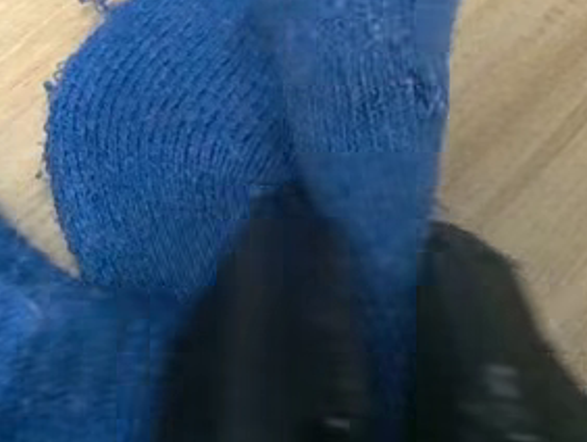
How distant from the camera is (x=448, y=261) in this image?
79 mm

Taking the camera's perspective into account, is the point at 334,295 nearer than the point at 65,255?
Yes

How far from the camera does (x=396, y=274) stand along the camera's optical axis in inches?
3.18

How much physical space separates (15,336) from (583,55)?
0.102m

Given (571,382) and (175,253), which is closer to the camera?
(571,382)

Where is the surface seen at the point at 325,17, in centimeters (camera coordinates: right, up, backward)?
(0.3, 2.2, -8.9)

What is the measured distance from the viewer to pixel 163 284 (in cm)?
9.6

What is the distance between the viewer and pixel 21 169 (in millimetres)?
119

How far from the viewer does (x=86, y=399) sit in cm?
8.6

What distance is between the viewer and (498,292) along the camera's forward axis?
7.5 cm

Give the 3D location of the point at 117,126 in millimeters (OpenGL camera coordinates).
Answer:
(-21, 11, -99)

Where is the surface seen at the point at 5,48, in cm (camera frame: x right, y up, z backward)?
(-4.6, 2.7, -12.8)

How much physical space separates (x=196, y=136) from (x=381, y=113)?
0.97 inches

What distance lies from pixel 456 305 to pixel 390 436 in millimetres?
13

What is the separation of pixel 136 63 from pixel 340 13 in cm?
2.7

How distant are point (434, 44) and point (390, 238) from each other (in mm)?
22

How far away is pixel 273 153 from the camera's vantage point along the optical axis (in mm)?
95

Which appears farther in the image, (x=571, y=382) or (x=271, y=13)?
(x=271, y=13)

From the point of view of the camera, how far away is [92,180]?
0.320 ft

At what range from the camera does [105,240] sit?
9.6 centimetres

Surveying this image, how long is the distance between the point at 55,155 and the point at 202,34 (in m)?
0.023
